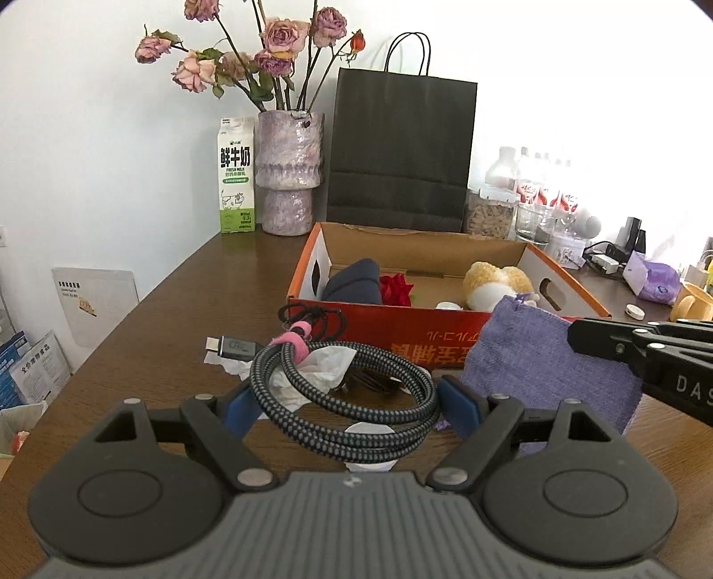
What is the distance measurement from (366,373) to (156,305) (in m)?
0.293

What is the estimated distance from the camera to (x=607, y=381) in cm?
15.1

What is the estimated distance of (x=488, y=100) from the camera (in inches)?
22.82

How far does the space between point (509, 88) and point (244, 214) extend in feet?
2.069

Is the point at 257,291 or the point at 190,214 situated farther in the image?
the point at 190,214

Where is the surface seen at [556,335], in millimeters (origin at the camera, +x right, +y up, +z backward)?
(131, -24, -186)

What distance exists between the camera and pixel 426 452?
223 mm

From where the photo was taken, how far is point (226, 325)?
354mm

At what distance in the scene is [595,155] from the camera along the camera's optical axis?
23.75 inches

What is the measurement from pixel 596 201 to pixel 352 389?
31.31 inches

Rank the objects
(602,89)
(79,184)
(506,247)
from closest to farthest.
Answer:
1. (506,247)
2. (602,89)
3. (79,184)

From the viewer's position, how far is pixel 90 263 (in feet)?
2.607

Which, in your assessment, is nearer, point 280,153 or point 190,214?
point 280,153

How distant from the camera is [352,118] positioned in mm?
531

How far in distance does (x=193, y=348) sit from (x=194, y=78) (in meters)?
0.412

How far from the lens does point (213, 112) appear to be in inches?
24.11

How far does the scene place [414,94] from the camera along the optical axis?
50.8 centimetres

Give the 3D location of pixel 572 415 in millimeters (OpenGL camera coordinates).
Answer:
(63, -34, -76)

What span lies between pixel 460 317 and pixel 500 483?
22.5 cm

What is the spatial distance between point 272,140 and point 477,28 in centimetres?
50.6

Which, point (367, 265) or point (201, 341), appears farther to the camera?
point (367, 265)

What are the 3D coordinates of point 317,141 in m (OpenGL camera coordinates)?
(-0.067, 0.289, -0.566)

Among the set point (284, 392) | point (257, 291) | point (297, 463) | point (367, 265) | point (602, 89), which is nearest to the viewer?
point (284, 392)
